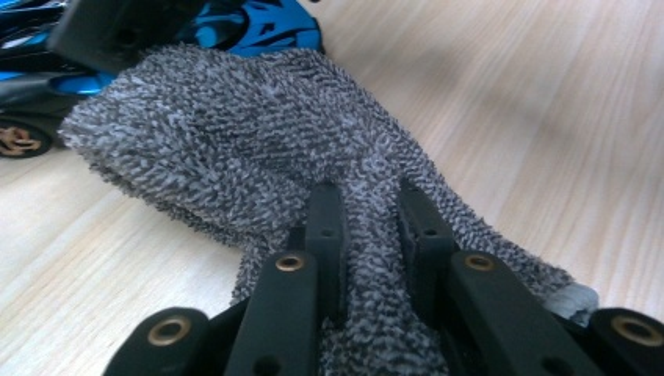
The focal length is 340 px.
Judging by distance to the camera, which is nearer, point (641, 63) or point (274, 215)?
point (274, 215)

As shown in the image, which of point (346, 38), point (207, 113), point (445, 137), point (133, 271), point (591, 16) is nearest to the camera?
point (207, 113)

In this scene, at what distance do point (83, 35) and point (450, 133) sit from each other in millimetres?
135

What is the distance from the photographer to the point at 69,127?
0.07 metres

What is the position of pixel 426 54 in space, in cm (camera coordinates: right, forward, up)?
(4.8, 17.3, 6.9)

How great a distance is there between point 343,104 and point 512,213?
3.42 inches

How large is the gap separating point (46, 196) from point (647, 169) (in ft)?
0.81

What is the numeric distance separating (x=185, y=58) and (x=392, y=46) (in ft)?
0.38

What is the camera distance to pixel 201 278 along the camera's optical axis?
11.3cm

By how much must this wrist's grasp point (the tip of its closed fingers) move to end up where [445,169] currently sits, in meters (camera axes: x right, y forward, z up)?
(0.038, 0.029, 0.015)

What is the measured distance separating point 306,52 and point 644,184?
0.16 meters

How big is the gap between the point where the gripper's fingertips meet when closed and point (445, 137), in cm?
6.3

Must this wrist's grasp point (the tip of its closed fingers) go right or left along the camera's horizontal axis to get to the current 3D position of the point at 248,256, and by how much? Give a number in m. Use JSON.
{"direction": "left", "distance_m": 0.032}

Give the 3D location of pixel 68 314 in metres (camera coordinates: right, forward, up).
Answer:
(-0.082, 0.105, -0.039)

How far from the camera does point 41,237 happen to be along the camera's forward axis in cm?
11.4

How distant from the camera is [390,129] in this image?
101mm

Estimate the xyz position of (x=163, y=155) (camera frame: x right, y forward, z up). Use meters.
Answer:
(-0.038, 0.076, 0.007)

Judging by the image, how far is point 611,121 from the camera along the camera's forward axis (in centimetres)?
16.4

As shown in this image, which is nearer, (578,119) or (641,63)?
(578,119)

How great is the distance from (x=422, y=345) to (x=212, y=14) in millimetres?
138

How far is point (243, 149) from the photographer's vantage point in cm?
8.4

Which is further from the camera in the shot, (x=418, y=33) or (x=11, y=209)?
(x=418, y=33)

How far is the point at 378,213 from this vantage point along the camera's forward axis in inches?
3.41

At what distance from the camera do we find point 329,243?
0.07 metres

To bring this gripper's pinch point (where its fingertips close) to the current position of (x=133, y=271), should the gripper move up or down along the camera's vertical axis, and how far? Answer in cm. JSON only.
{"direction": "down", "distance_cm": 2.0}

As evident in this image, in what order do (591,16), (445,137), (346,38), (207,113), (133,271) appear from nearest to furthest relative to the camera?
(207,113) → (133,271) → (445,137) → (346,38) → (591,16)

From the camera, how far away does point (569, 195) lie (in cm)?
14.3
